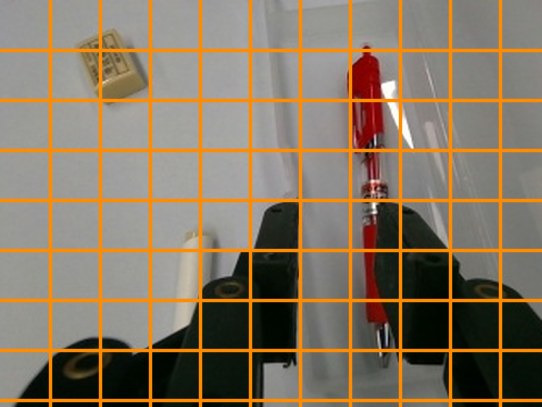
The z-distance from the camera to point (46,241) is 17.5 cm.
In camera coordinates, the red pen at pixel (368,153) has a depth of 16.1 cm.
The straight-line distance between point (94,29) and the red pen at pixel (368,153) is 17.2 cm.
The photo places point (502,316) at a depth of 5.9 cm.
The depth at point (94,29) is 21.6 cm.
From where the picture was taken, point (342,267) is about 15.5 cm away.
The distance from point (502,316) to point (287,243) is 4.3 cm.
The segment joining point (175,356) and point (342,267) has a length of 10.1 cm.
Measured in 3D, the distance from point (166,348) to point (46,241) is 13.8 cm.
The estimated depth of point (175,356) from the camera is 6.6 cm.
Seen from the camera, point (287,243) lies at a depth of 8.1 cm.
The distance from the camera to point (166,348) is 6.6 cm.
